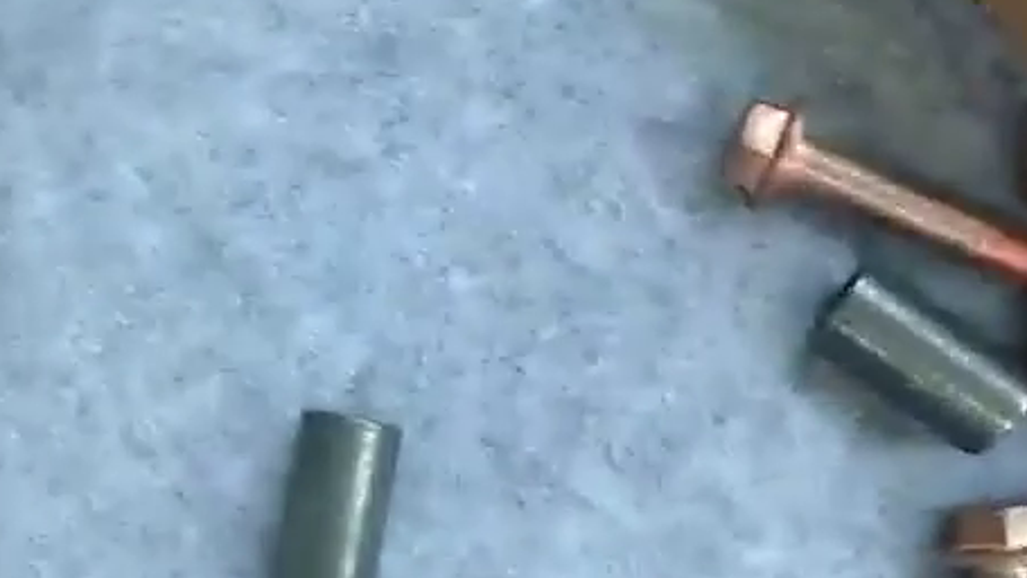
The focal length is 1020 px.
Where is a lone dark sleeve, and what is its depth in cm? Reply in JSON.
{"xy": [332, 511], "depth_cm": 17.7}
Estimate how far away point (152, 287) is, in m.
0.191
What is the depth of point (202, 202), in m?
0.191
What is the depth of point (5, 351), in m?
0.191
